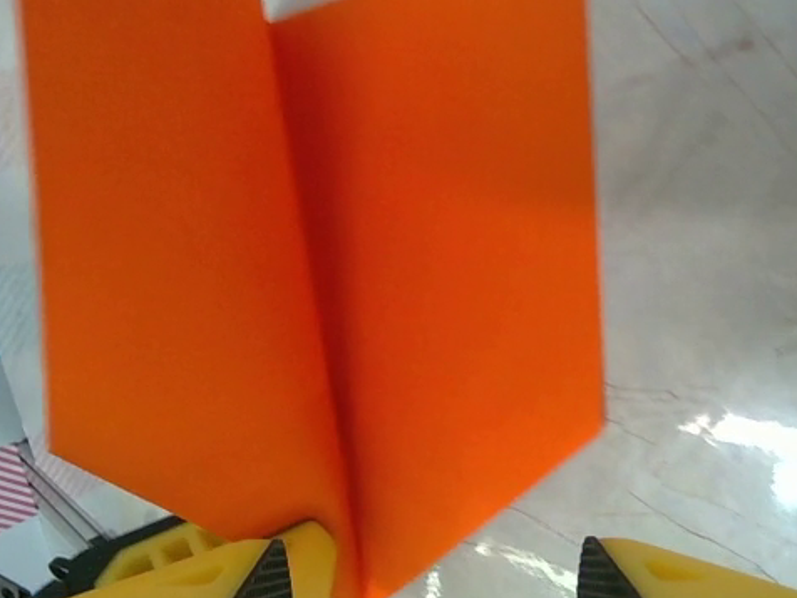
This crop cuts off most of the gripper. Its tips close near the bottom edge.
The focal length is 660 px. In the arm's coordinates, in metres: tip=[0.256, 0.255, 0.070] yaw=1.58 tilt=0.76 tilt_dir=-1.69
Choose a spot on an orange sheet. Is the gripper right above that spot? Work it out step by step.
Orange sheet: at (432, 129)
Where the gripper would land: (640, 412)
Error right in the image ≈ -0.055 m
Error up in the image ≈ 0.054 m
Image right, in the arm's axes = (cos(yaw), sin(yaw)) = (cos(1.58), sin(1.58)) = (-0.009, 1.000)
Image up, in the arm's axes = (-sin(yaw), cos(yaw)) = (-1.000, -0.009)
Move = error right × image right + error up × image up = -0.055 × (-0.009, 1.000) + 0.054 × (-1.000, -0.009) = (-0.054, -0.055) m
Target = tip + move = (0.256, 0.255) + (-0.054, -0.055) = (0.202, 0.200) m
Distance to move = √((-0.054)² + (-0.055)²) = 0.077 m
Lined up (within 0.02 m)? 0.077 ≥ 0.02, so no
